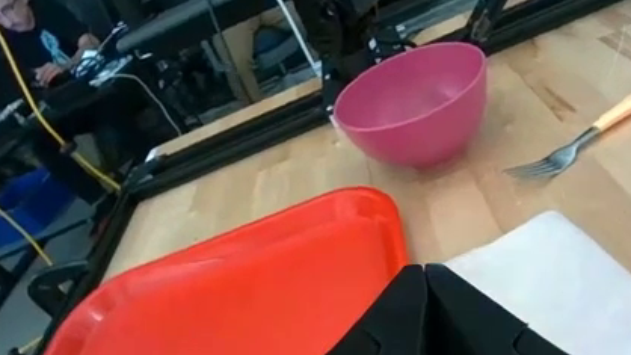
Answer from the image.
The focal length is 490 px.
**Tell me the distance from the camera to point <242, 165>. Answer in a sentence.**
From the viewpoint of this photo, point <242, 165> is 67 cm away.

**What's the range from the camera to point <515, 254>? Answer in a sentence.**
In this image, the depth of point <515, 254> is roughly 32 cm.

**What is the distance between the camera and point <367, 242>? Answer in a sentence.**
The range from the camera to point <367, 242> is 42 cm.

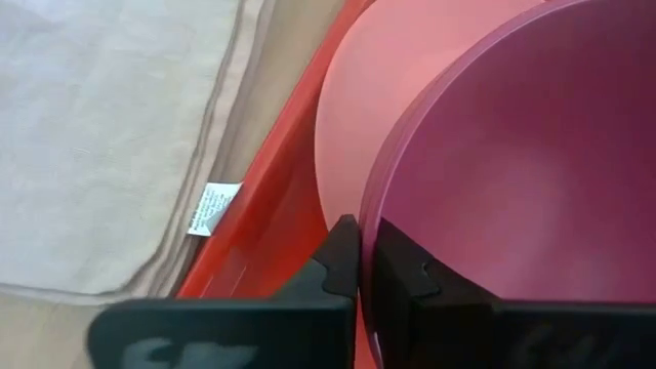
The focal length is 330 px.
**Tell me the distance from the camera to point <373, 146>. Answer in a sentence.**
From the viewpoint of this photo, point <373, 146> is 17 cm away.

**What's the range from the camera to point <438, 194>? Answer in a sentence.**
In this image, the depth of point <438, 194> is roughly 12 cm.

**What is the distance between the camera and point <578, 84>? Answer in a sentence.**
The range from the camera to point <578, 84> is 11 cm.

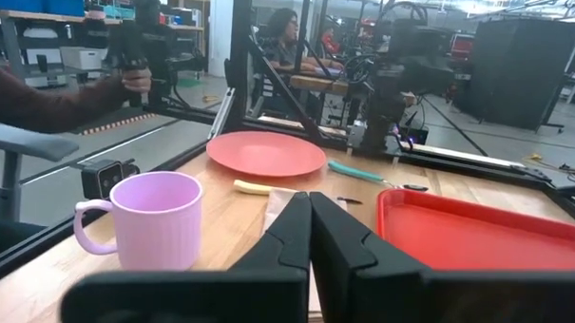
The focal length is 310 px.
**Tell me the distance from the camera to point <381, 105>. Answer in a sentence.**
From the viewpoint of this photo, point <381, 105> is 70 cm away.

**What's the range from the camera to point <307, 255>? Answer in a sentence.**
In this image, the depth of point <307, 255> is roughly 7 cm.

**What is the distance between the camera and point <121, 143>? Answer in a sentence.**
The range from the camera to point <121, 143> is 263 cm.

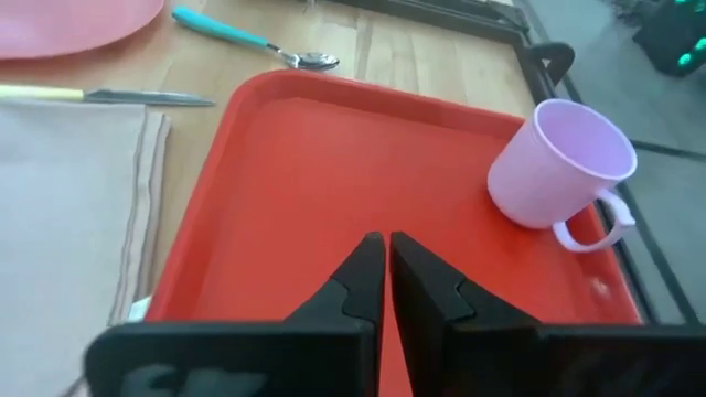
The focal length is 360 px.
**Tell me the distance from the camera to point <517, 35>. Answer in a sentence.**
From the viewpoint of this photo, point <517, 35> is 53 cm away.

**What's the range from the camera to point <81, 147>? Answer in a sentence.**
In this image, the depth of point <81, 147> is roughly 28 cm.

**What is the distance between the camera and point <259, 258>? Answer in a sentence.**
The range from the camera to point <259, 258> is 27 cm.

